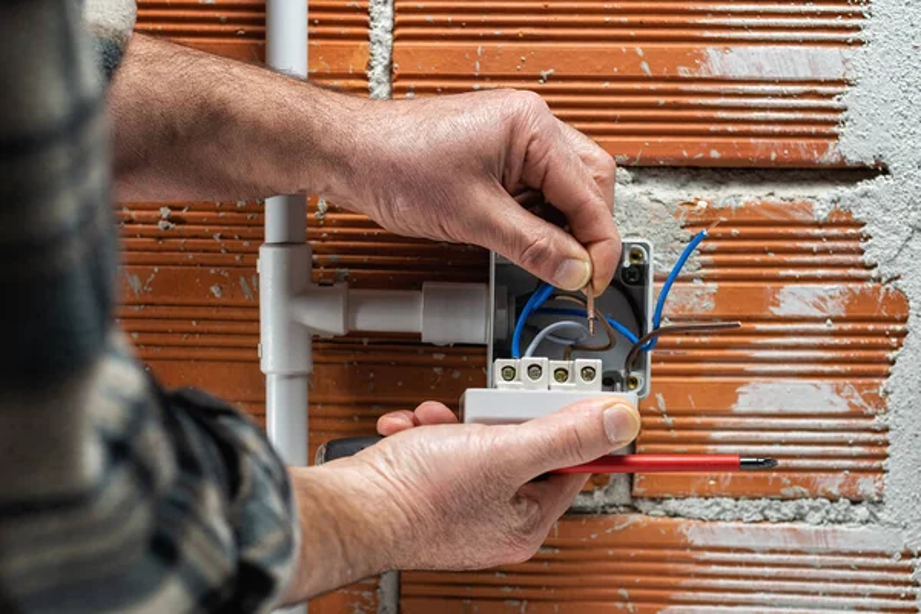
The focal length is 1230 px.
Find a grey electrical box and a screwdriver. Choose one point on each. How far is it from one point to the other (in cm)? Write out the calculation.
Grey electrical box: at (608, 304), depth ≈ 65.6 cm
Screwdriver: at (597, 464), depth ≈ 59.4 cm
Difference across the image ≈ 7.8 cm
Depth difference = 65.6 − 59.4 = 6.2 cm
Straight-line distance = √(difference across the image² + depth difference²) = √(7.8² + 6.2²) = 10.0 cm
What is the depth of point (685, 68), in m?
0.697
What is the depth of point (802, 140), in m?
0.698
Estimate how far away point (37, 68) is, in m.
0.367
